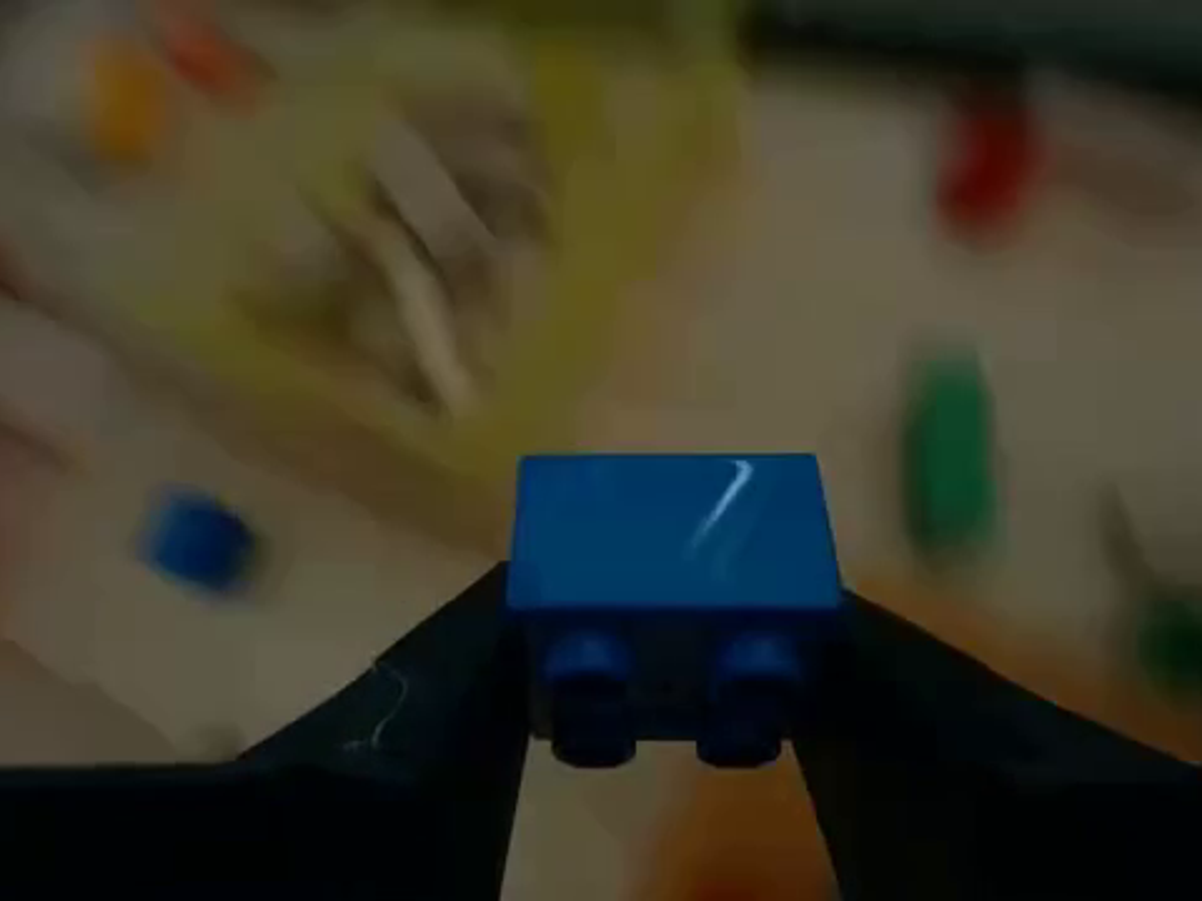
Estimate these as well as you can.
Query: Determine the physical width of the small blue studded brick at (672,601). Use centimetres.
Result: 3.3cm
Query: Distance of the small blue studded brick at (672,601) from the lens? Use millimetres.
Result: 80mm
